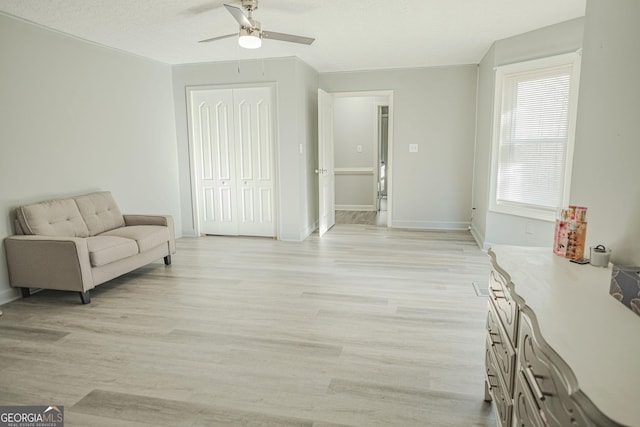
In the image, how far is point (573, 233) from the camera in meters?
1.78

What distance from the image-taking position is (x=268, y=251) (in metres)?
5.16

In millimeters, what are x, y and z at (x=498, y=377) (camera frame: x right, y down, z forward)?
(754, 693, 1677)

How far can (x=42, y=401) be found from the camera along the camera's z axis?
2102 millimetres

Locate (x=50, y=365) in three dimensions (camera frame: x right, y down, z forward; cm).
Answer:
(-167, 94, 246)

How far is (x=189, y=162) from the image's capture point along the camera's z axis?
5930 millimetres

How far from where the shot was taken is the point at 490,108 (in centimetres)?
498

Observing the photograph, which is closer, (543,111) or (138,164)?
(543,111)

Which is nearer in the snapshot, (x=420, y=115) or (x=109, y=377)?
(x=109, y=377)

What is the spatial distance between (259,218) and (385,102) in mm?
3785

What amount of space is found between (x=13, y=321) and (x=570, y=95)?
210 inches

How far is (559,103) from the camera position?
4.11 m

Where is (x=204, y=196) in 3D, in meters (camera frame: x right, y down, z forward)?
(-1.76, -0.26, 6.04)

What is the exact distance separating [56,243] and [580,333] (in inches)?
145

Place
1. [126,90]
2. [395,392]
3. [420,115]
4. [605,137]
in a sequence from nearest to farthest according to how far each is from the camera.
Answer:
[605,137] < [395,392] < [126,90] < [420,115]

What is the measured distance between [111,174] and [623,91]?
4818 mm

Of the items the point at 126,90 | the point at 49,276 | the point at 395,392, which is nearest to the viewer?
the point at 395,392

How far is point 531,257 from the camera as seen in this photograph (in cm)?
183

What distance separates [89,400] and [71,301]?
5.69ft

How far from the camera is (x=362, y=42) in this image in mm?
4570

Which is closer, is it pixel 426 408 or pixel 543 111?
pixel 426 408

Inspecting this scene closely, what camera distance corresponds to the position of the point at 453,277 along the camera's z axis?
4012 mm

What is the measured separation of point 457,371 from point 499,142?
3339mm
